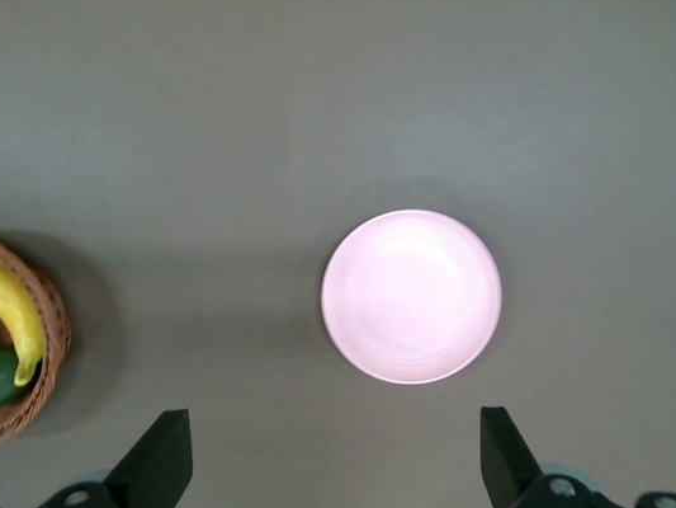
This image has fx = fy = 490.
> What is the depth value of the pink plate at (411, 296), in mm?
564 millimetres
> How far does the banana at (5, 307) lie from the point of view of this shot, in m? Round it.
0.53 metres
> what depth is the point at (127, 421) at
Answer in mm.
616 millimetres
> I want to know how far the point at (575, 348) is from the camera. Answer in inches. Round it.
22 inches
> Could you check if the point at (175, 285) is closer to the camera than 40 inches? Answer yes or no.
yes
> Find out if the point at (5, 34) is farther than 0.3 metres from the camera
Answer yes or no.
yes
